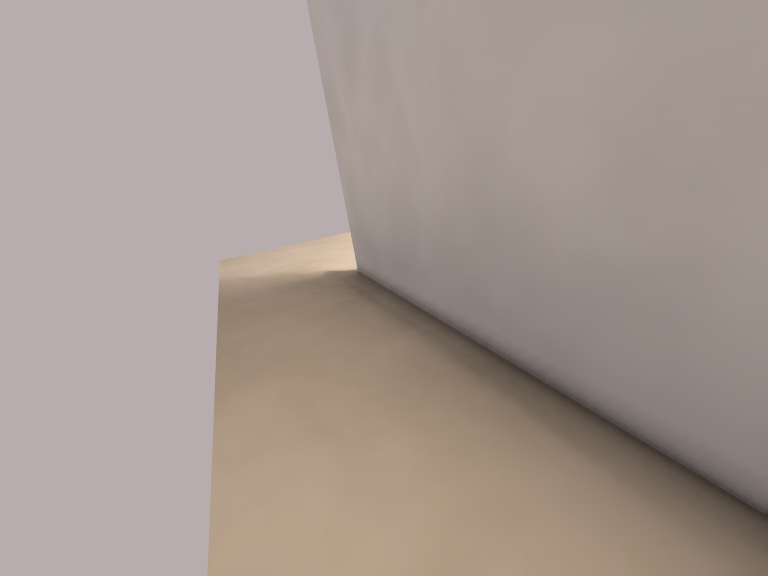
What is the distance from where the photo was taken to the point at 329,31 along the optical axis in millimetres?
1082

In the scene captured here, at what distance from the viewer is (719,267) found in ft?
1.113

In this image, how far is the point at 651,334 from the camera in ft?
1.358

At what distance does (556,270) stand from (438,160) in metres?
0.306

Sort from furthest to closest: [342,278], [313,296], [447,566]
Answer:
[342,278] → [313,296] → [447,566]

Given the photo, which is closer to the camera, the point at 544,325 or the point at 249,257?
the point at 544,325

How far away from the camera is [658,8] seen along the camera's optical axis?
333mm

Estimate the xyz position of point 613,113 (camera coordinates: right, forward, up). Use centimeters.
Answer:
(21.2, 39.3, 16.1)

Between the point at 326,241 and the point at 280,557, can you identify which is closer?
the point at 280,557

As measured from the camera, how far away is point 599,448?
1.504 feet

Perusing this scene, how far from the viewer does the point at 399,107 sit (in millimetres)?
812

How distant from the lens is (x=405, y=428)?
55.0cm

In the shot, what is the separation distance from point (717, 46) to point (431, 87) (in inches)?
17.31

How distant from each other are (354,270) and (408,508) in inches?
41.56

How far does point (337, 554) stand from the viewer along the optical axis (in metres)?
0.386

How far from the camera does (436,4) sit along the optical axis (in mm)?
613

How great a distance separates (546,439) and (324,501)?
25.6 cm

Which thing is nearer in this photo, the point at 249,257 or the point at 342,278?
the point at 342,278

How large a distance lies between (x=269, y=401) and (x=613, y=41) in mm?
629

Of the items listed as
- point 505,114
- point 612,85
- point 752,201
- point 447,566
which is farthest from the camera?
point 505,114

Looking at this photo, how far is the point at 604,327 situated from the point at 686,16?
0.289m

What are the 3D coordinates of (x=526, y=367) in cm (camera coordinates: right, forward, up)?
(21.1, 63.0, -11.8)

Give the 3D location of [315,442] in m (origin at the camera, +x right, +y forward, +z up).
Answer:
(-0.089, 0.553, -0.201)
